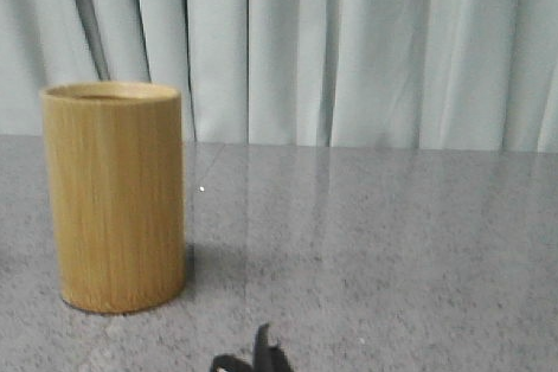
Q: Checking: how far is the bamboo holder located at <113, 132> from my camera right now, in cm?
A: Estimated at 31.5cm.
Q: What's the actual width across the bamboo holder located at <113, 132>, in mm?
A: About 78mm across.
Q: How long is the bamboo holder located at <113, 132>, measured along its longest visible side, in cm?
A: 14.8cm end to end.
